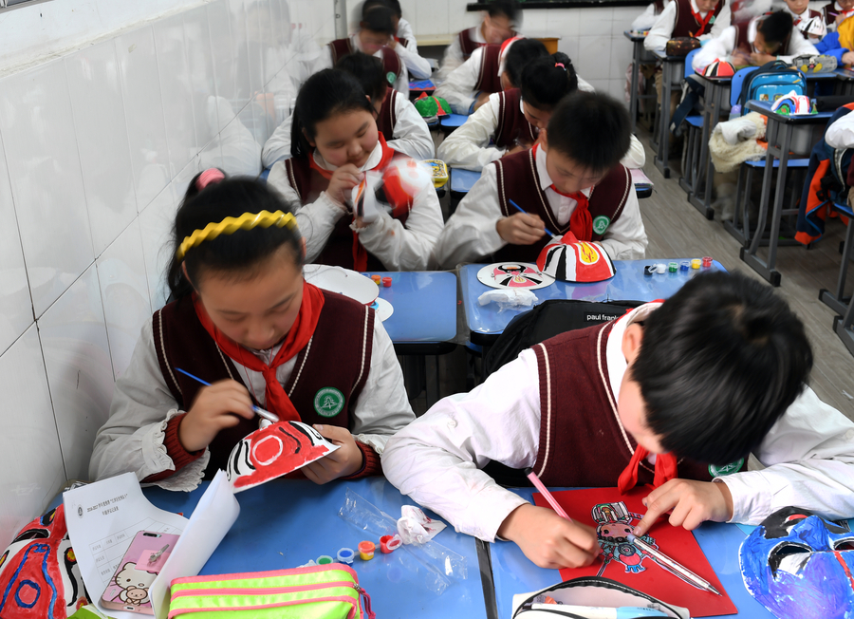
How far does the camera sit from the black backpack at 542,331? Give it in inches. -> Approximately 67.9 inches.
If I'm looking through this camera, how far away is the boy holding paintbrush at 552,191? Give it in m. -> Approximately 2.252 metres.
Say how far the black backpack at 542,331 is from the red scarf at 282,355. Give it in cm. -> Approximately 44.5 centimetres.
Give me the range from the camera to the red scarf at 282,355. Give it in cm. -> Approximately 153.4 centimetres.
